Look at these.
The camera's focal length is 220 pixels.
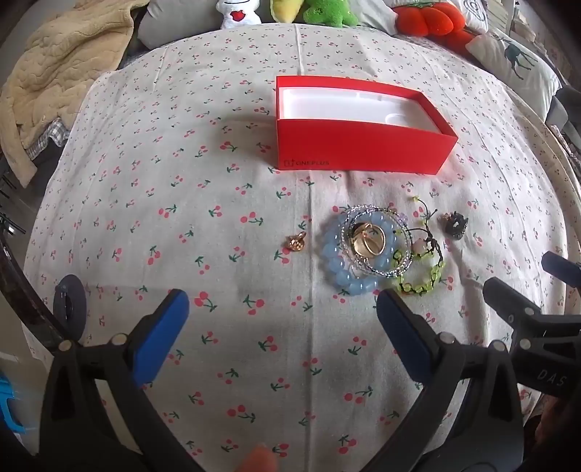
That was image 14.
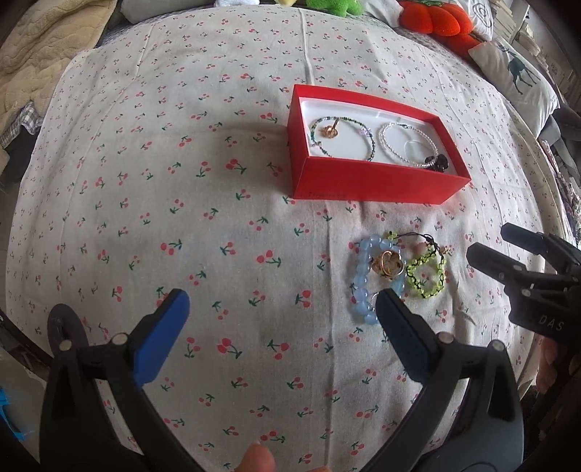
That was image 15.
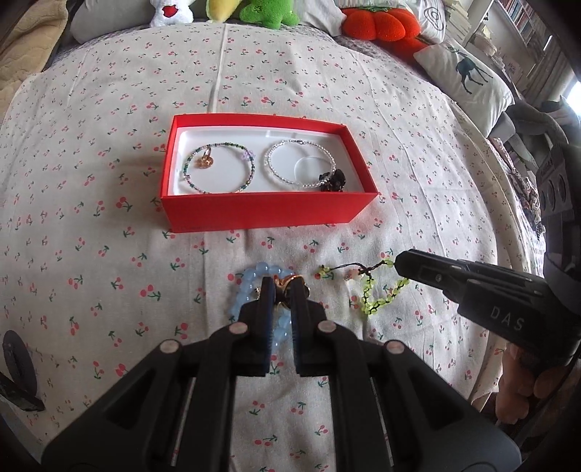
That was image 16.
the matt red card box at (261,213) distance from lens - 0.18 m.
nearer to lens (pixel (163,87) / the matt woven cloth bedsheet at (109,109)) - The matt woven cloth bedsheet at (109,109).
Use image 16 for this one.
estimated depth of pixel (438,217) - 0.27 m.
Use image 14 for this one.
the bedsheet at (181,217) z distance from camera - 0.18 m.
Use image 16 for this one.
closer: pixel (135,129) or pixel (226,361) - Pixel (226,361).
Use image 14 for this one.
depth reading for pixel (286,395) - 0.11 m.
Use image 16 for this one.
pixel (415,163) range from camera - 0.31 m.
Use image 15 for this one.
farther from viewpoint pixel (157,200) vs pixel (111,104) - Pixel (111,104).
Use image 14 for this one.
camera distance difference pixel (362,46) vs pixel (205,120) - 0.07 m.
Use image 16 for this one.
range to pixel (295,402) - 0.14 m.
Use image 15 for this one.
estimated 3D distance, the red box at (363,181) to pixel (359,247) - 0.06 m.
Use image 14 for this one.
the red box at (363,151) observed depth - 0.18 m.
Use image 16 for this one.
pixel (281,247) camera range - 0.20 m.
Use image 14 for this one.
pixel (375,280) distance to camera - 0.15 m.
